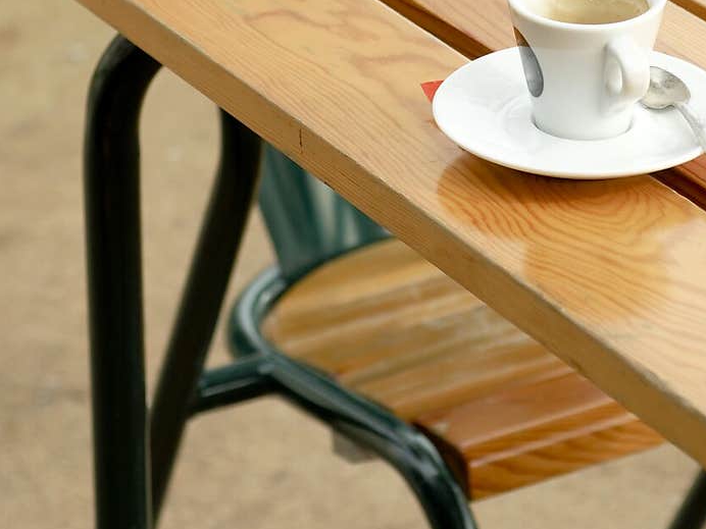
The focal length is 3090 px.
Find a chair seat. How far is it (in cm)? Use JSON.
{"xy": [452, 370], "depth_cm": 175.4}
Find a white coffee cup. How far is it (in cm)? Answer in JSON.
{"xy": [586, 50], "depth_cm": 132.0}
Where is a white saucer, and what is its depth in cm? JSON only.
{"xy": [527, 149], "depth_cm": 133.5}
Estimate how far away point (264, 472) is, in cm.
227.1
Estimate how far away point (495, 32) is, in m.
1.46
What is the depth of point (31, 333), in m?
2.43
